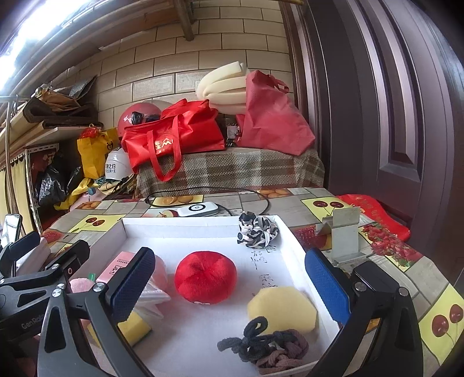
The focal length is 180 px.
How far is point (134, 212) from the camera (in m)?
0.442
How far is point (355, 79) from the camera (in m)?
0.489
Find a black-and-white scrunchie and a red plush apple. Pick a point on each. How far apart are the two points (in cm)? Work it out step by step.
Black-and-white scrunchie: at (257, 235), depth: about 25.4 cm
Red plush apple: at (205, 278), depth: about 16.3 cm
Difference across the image: about 6.8 cm
Depth difference = 25.4 - 16.3 = 9.1 cm
Distance = sqrt(difference across the image^2 + depth difference^2) = sqrt(6.8^2 + 9.1^2) = 11.4 cm
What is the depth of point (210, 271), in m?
0.170
